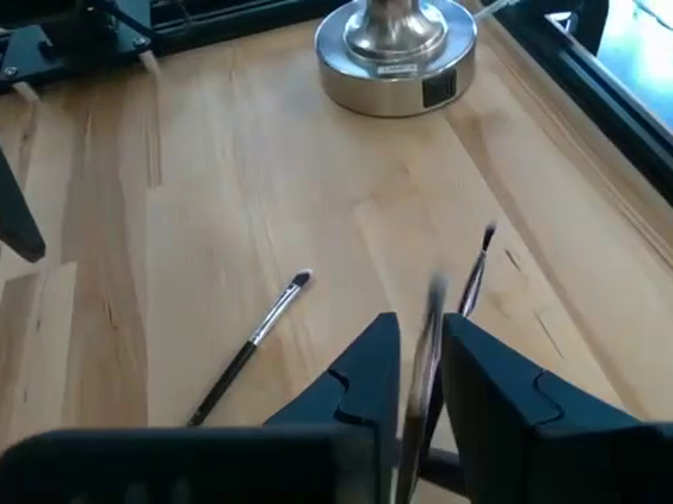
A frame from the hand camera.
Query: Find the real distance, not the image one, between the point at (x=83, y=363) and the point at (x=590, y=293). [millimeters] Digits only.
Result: 278
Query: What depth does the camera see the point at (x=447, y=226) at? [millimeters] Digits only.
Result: 275
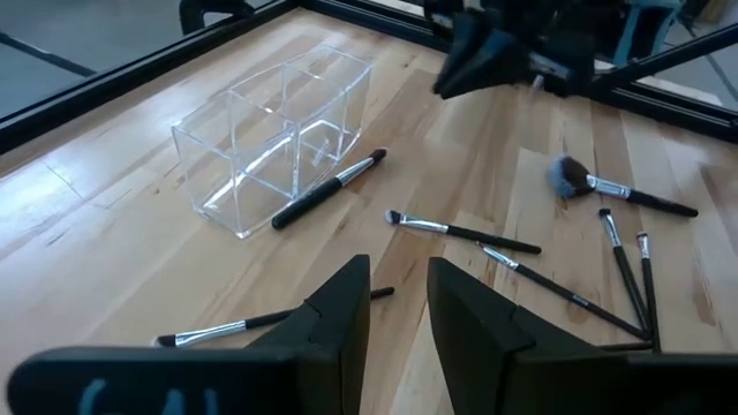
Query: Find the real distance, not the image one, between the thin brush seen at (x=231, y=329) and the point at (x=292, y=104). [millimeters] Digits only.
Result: 271
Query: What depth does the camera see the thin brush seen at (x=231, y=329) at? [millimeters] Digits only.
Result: 231
